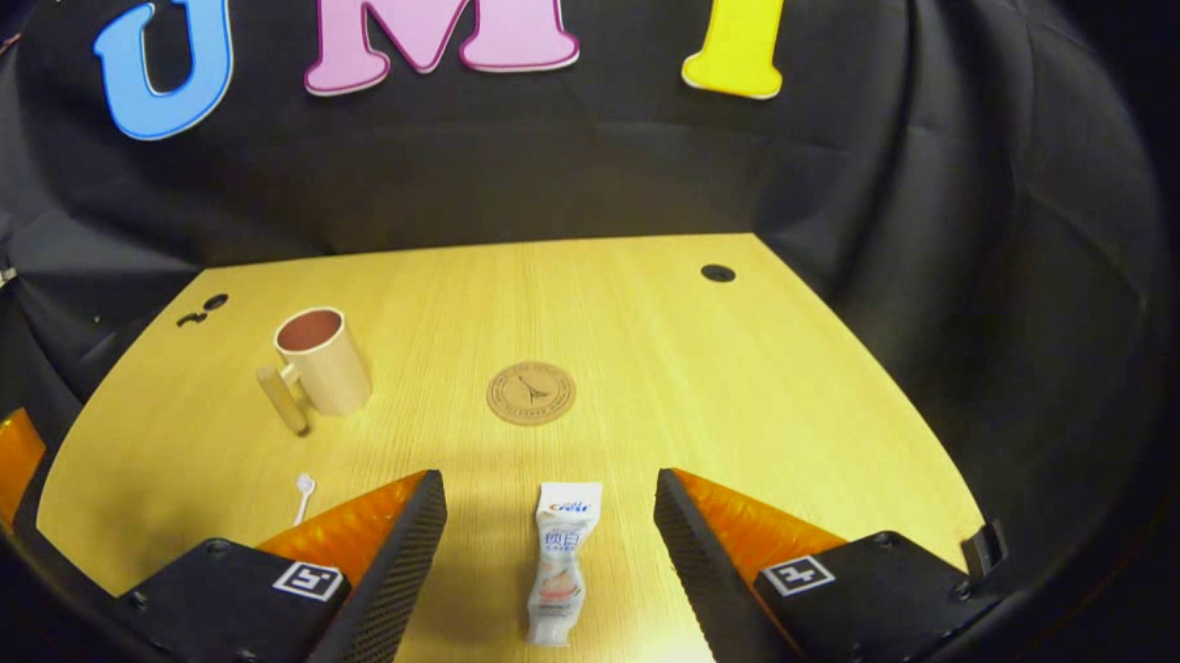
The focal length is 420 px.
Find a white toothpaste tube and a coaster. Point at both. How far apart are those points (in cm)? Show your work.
White toothpaste tube: at (560, 562), depth ≈ 23.8 cm
Coaster: at (531, 392), depth ≈ 42.4 cm
Gap across the image ≈ 9.9 cm
Depth gap = 42.4 - 23.8 = 18.6 cm
Total distance = sqrt(gap across the image^2 + depth gap^2) = sqrt(9.9^2 + 18.6^2) = 21.1 cm
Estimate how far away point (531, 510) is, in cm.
29.9
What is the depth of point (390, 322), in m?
0.534
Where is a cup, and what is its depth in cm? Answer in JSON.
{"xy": [324, 363], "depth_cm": 34.7}
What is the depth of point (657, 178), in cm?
62.7
